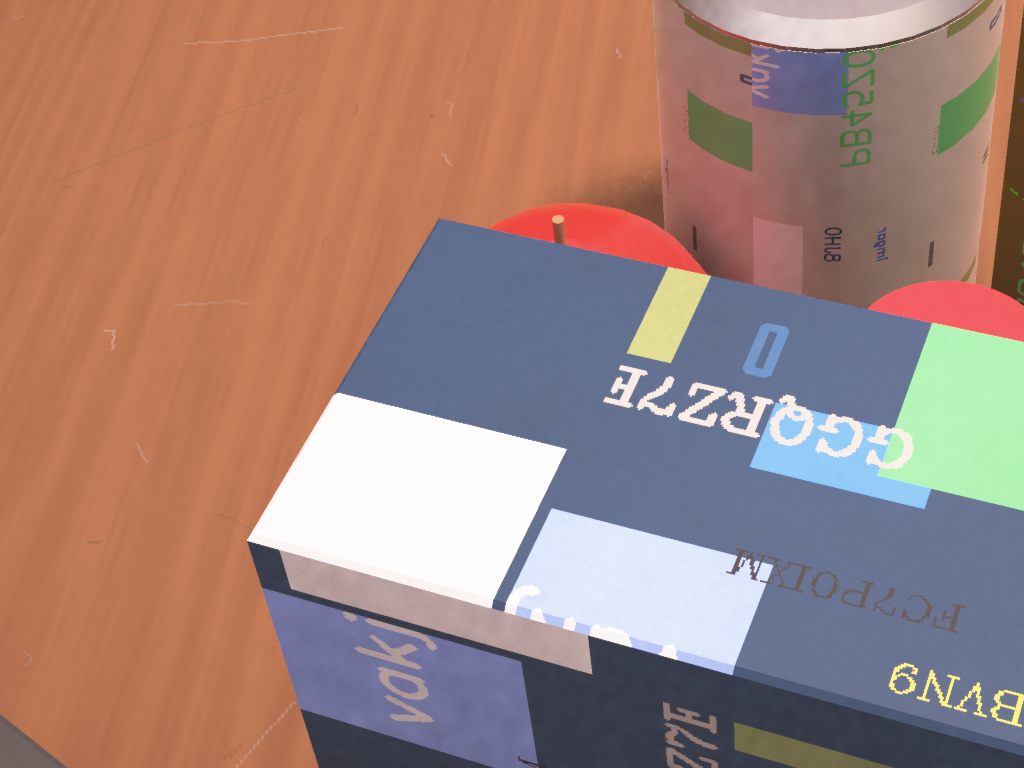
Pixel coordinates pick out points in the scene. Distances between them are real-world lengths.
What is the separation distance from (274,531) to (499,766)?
0.05m

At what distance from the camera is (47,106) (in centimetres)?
57.2

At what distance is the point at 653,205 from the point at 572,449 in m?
0.28

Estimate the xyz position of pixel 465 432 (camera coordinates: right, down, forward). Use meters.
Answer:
(-0.006, 0.006, 0.254)

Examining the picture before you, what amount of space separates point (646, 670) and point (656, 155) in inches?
12.44

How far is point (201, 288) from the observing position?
51.6cm

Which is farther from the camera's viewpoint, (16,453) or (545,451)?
(16,453)

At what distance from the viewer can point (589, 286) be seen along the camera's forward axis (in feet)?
0.88

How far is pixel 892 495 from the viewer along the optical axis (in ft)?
0.79

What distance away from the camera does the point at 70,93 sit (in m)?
0.57

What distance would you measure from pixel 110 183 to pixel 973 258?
9.20 inches

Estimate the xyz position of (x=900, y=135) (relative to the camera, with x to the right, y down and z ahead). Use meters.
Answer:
(0.079, -0.051, 0.410)

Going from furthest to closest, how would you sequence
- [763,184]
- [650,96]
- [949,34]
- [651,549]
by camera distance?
1. [650,96]
2. [763,184]
3. [949,34]
4. [651,549]

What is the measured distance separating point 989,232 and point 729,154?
0.11 m

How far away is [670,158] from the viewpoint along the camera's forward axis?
0.45 metres

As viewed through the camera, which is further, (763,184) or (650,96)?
(650,96)

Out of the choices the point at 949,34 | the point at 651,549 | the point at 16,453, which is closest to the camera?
the point at 651,549

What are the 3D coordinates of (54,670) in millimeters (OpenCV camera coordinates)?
(-100, 63, 440)

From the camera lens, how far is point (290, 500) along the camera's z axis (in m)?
0.25

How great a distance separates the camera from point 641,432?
0.25 metres

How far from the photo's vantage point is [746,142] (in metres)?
0.42

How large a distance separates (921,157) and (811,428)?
0.600ft
